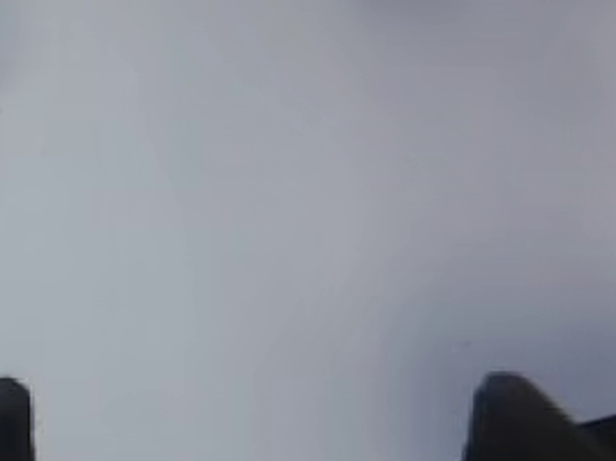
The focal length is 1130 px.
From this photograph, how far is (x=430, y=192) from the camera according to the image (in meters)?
0.286

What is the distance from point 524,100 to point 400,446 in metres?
0.093

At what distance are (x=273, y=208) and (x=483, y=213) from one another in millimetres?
54

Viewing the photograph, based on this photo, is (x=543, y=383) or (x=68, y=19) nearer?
(x=68, y=19)

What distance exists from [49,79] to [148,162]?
0.030m

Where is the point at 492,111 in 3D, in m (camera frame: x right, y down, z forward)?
(0.046, -0.030, 0.287)

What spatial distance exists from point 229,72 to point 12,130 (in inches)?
2.09

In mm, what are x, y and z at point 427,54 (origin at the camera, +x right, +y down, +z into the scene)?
(30, -44, 281)

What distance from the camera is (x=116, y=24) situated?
26.1 cm

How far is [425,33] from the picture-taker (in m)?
0.280

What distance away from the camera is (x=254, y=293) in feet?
0.918

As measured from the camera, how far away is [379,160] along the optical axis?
0.282 meters

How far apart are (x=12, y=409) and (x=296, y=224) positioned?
17.3 centimetres

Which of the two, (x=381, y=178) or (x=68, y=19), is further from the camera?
(x=381, y=178)

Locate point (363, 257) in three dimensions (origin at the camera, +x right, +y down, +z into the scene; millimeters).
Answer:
(14, 7, 285)

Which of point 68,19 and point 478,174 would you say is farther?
point 478,174

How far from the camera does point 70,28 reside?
259mm

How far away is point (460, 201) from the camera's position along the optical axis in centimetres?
28.9

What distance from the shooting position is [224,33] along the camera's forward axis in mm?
268

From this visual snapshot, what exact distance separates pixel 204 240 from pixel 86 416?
2.00 inches

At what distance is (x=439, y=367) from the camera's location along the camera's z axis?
29.4 cm
